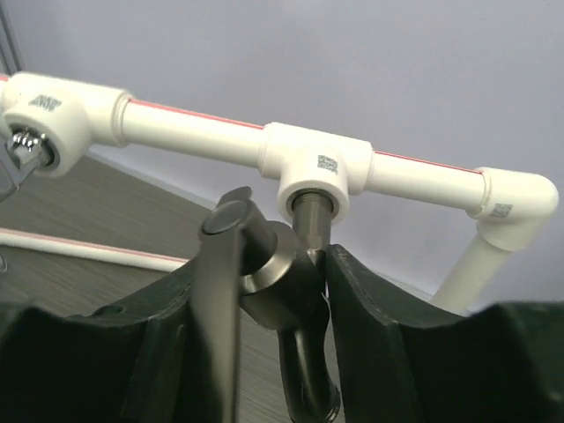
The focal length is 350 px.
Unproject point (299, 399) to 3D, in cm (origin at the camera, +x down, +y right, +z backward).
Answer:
(6.7, 0.6, -12.2)

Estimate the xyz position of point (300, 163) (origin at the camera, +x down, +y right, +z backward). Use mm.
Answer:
(-25, 9, -183)

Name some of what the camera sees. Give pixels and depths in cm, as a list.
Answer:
- dark faucet (278,273): 11.0 cm

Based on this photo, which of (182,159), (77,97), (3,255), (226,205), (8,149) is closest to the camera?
(226,205)

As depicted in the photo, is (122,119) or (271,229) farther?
(122,119)

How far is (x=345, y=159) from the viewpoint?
0.625ft

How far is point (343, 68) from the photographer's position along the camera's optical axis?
507 mm

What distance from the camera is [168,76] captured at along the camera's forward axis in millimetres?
632

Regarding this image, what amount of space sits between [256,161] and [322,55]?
0.374 meters

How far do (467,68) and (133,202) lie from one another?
0.629 metres

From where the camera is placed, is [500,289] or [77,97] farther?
[500,289]

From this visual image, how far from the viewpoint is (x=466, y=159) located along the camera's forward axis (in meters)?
0.508

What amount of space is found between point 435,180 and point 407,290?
51.3cm

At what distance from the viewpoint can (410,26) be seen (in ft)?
1.462

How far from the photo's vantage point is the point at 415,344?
0.047 meters

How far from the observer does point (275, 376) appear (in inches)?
19.11

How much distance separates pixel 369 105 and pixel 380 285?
47.3 centimetres

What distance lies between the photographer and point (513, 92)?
0.440 m
